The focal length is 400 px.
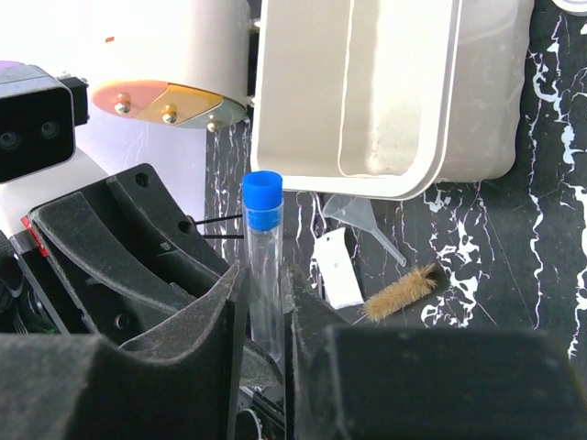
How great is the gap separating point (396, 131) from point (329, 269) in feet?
0.620

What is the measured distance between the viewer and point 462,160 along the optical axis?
0.277 m

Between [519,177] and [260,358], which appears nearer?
[260,358]

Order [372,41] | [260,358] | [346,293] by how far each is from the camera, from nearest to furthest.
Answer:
[260,358]
[372,41]
[346,293]

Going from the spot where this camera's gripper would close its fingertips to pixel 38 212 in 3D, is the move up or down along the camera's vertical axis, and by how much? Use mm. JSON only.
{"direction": "up", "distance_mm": 22}

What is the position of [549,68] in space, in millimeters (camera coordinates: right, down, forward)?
(200, -118, 313)

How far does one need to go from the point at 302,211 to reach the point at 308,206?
0.056 feet

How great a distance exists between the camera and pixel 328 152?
44.0cm

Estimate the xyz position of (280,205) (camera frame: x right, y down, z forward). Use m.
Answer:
(-0.004, -0.005, 0.130)

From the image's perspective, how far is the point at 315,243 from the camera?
21.29 inches

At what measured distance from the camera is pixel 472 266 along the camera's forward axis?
0.362 m

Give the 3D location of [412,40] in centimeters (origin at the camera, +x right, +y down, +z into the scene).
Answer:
(12.3, -18.7, 41.7)

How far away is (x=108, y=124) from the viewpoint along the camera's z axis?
78.4 centimetres

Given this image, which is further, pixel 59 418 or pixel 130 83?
pixel 130 83

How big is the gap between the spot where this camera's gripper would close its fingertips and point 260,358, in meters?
0.034

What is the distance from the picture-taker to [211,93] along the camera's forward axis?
22.11 inches

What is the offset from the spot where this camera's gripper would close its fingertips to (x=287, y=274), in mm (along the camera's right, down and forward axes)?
(9, -2, -23)

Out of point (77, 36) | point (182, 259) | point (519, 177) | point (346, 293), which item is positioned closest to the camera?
point (182, 259)

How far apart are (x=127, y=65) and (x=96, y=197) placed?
398mm

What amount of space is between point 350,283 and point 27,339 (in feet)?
1.519

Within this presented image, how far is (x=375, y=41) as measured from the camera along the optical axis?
1.474 ft

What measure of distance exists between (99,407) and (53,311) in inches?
6.69

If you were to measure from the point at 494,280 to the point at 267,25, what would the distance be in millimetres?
317

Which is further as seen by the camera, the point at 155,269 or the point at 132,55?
the point at 132,55

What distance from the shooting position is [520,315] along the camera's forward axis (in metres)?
0.327

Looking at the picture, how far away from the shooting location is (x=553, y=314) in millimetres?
307

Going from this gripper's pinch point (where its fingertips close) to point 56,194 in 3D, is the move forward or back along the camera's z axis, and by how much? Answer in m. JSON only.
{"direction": "forward", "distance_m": 0.038}
